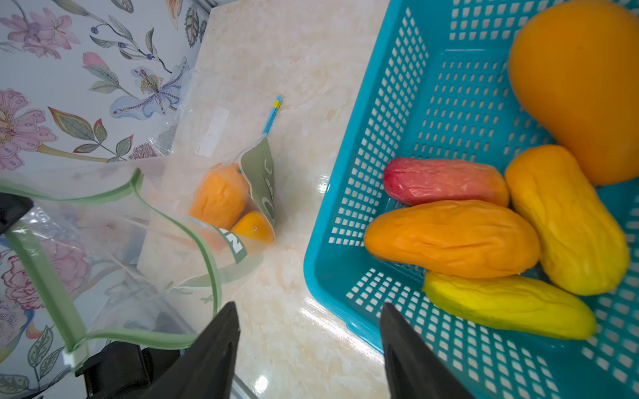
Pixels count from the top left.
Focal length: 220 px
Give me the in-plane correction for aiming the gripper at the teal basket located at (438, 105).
right 155 mm, up 52 mm

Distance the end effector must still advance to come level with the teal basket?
approximately 233 mm

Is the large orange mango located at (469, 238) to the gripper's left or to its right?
right

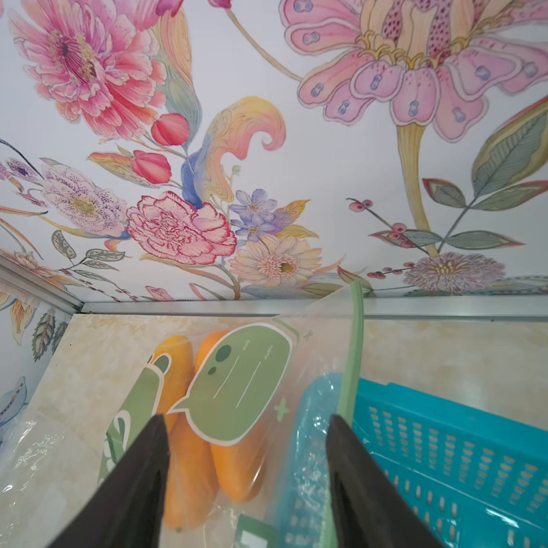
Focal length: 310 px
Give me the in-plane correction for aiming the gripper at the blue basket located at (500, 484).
right 172 mm, down 135 mm

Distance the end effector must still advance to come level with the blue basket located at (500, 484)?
approximately 65 mm

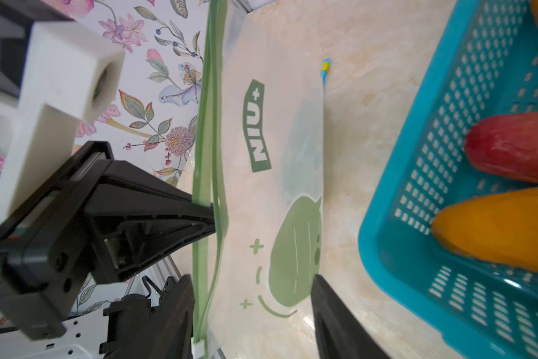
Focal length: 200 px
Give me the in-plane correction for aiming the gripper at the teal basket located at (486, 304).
right 163 mm, down 53 mm

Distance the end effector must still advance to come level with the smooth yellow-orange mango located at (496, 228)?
approximately 49 mm

